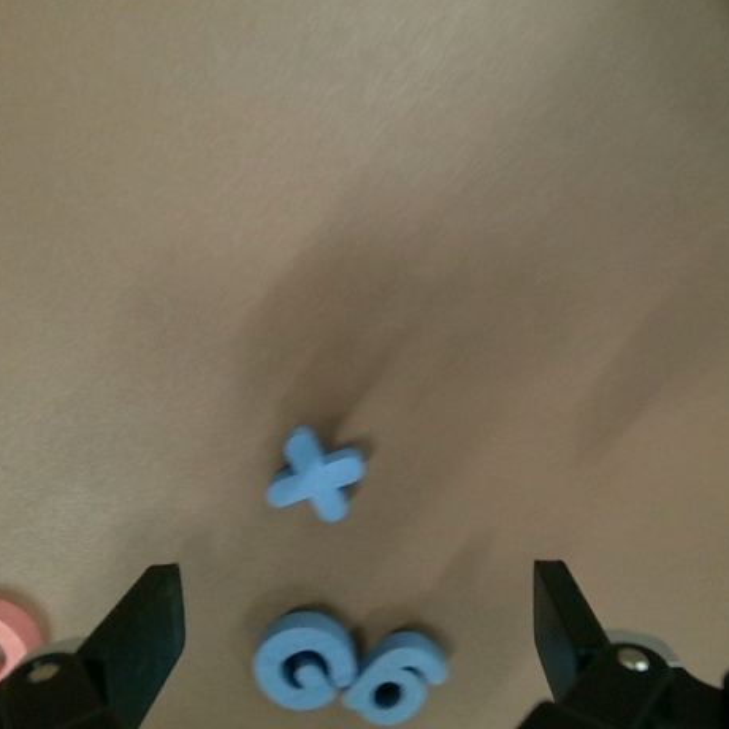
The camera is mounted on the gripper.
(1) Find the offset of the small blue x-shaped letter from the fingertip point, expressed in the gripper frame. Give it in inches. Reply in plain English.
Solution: To land the fingertips on the small blue x-shaped letter, translate the gripper 0.5 inches left, 0.8 inches up and 0.8 inches forward.
